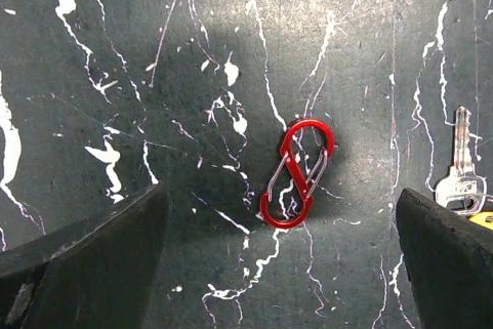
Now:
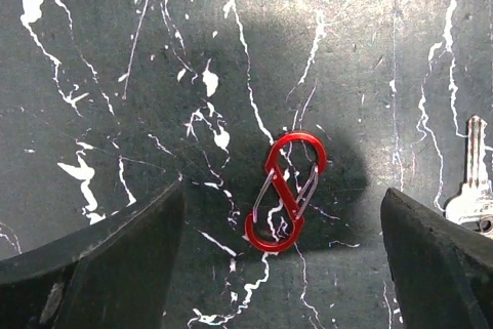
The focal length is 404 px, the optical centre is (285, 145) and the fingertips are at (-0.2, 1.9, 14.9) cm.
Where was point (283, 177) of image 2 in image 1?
[295, 160]
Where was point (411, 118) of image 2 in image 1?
[407, 108]
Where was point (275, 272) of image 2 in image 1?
[284, 248]
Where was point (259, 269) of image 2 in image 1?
[270, 245]
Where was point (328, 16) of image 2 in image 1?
[338, 16]
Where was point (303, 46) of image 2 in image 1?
[315, 42]
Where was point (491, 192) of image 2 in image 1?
[474, 173]
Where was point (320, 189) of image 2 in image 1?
[327, 171]
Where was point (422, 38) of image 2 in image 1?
[418, 37]
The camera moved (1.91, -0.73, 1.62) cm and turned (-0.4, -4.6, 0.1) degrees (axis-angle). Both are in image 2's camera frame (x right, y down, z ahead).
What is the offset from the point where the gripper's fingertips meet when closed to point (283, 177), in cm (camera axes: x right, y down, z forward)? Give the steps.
Match in image 1: (295, 160)
Lens distortion: small
Corrected for the turn = (295, 160) rotated by (0.4, 4.6, -0.1) degrees = (328, 157)
Parallax in x = 328 - 283 = 45 px
Pixels from centre = 328 - 285 = 43 px
Depth = (focal length · move right - pixels from centre · move ahead) / parallax = (404 · 1.91 - 43 · 1.62) / 45 = (771.64 - 69.66) / 45 = 701.98 / 45 = 15.6 cm
Right of the camera = (x - centre x) · depth / focal length = (283 - 285) · 15.6 / 404 = -0.1 cm
Down from the camera = (y - centre y) · depth / focal length = (177 - 145) · 15.6 / 404 = 1.2 cm
Offset = (right, down, depth) - fingertips = (-0.1, 1.2, 15.6) - (-0.2, 1.9, 14.9) = (0.1, -0.7, 0.7) cm
Between the fingers? maybe
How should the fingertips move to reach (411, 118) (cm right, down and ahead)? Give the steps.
Match in image 1: (407, 108)
Lens distortion: small
Corrected for the turn = (407, 108) rotated by (0.4, 4.6, -0.1) degrees = (443, 104)
Parallax in x = 443 - 411 = 32 px
Pixels from centre = 443 - 285 = 158 px
Depth = (focal length · move right - pixels from centre · move ahead) / parallax = (404 · 1.91 - 158 · 1.62) / 32 = (771.64 - 255.96) / 32 = 515.68 / 32 = 16.1 cm
Right of the camera = (x - centre x) · depth / focal length = (411 - 285) · 16.1 / 404 = 5.0 cm
Down from the camera = (y - centre y) · depth / focal length = (118 - 145) · 16.1 / 404 = -1.1 cm
Offset = (right, down, depth) - fingertips = (5.0, -1.1, 16.1) - (-0.2, 1.9, 14.9) = (5.2, -3.0, 1.2) cm
Between the fingers? no
